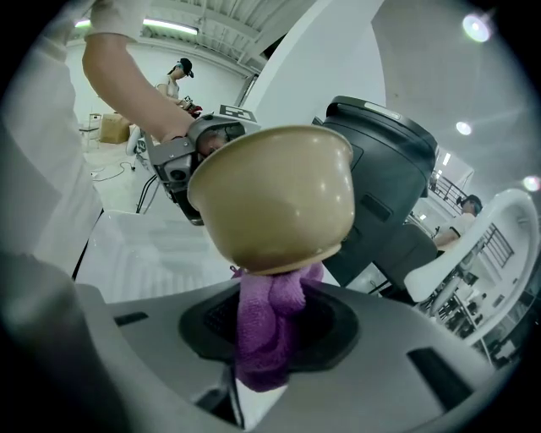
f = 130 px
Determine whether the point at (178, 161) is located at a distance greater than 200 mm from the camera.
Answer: No.
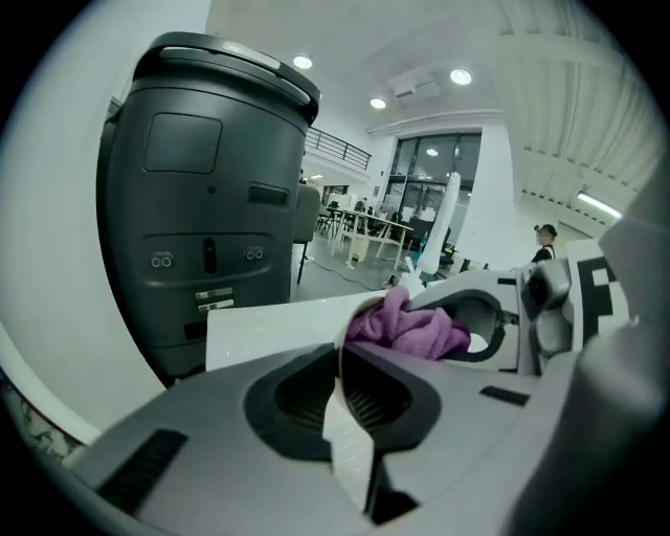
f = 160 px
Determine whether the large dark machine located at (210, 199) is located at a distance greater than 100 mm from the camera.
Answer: Yes.
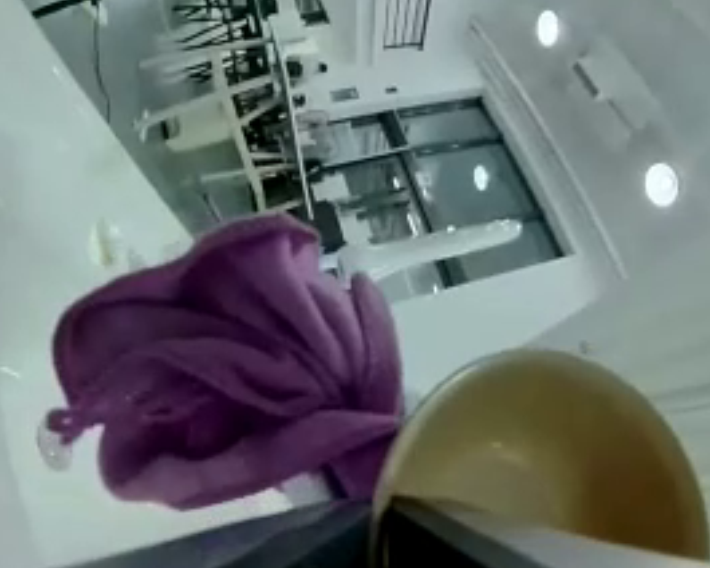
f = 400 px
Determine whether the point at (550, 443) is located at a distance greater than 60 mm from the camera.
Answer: Yes.
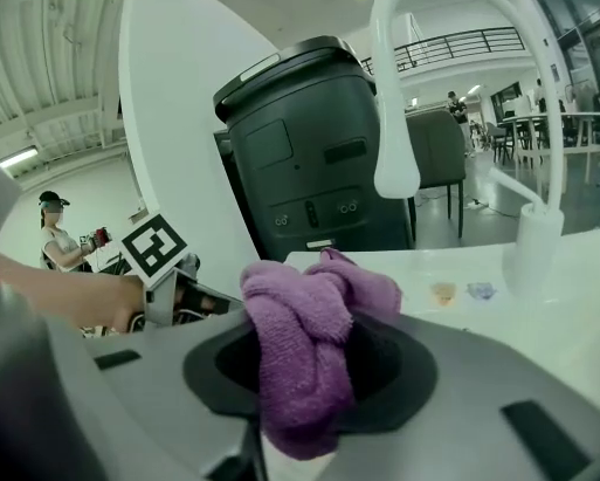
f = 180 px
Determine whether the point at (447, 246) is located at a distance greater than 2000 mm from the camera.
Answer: No.
